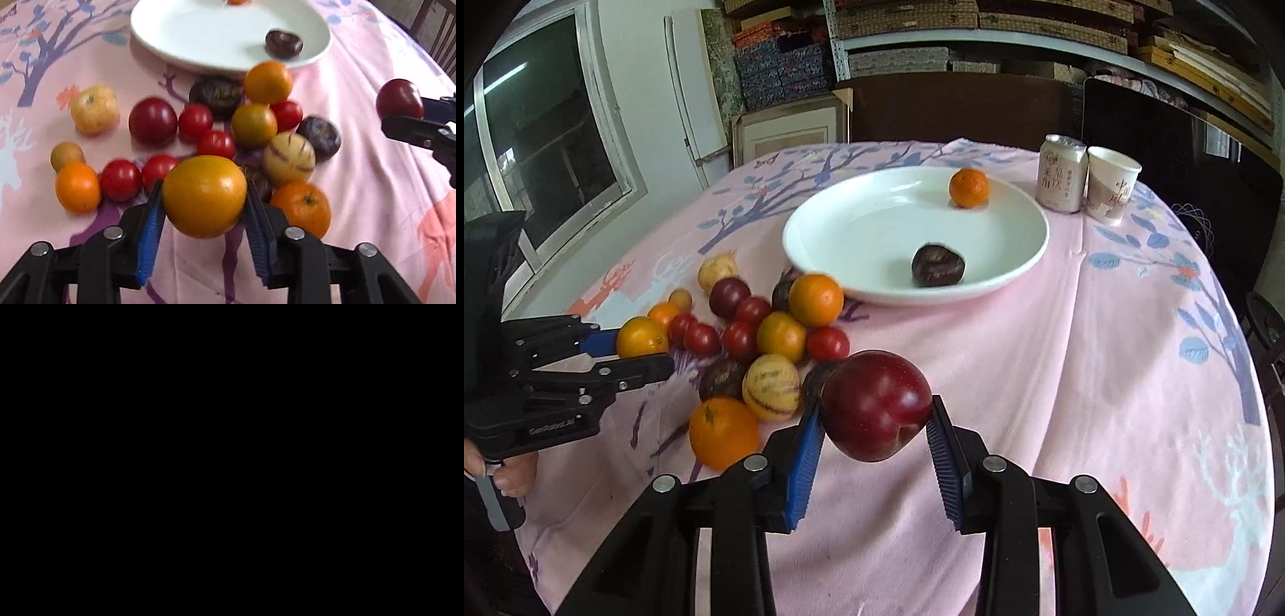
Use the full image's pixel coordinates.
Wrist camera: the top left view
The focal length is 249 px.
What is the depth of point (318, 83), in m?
0.254
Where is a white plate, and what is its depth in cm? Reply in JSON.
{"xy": [190, 29], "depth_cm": 30.8}
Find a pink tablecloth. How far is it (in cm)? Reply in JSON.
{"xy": [5, 141], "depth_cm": 19.5}
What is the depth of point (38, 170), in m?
0.182
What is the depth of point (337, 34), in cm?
32.9
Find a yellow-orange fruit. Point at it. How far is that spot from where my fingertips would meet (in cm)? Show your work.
Where the fingertips would meet: at (202, 190), depth ≈ 13.1 cm
Yellow-orange fruit: at (204, 197), depth ≈ 9.5 cm
Ahead = object depth - fingertip depth = 9.5 - 13.1 = -3.6 cm
Right of the fingertips ≈ 0.1 cm
Down from the fingertips ≈ -0.7 cm
Straight-line distance = √(ahead² + right² + down²) = √((-3.6)² + 0.1² + (-0.7)²) = 3.7 cm
